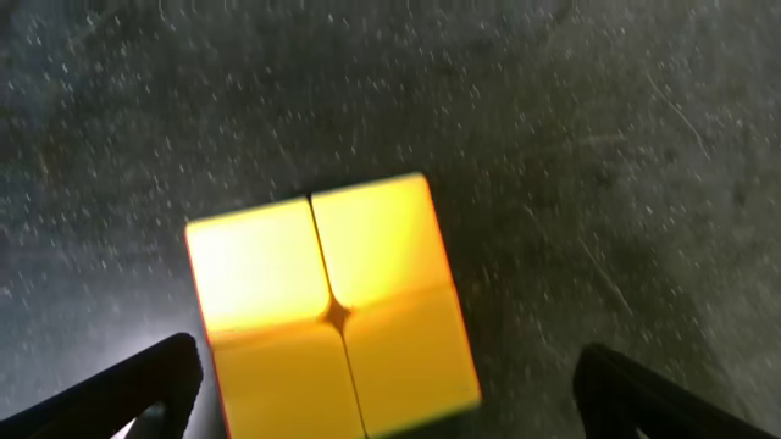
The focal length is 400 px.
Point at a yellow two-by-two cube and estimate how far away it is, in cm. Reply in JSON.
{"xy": [332, 311], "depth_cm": 8.0}
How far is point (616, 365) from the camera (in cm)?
8.3
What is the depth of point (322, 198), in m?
0.082
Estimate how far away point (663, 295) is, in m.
0.145
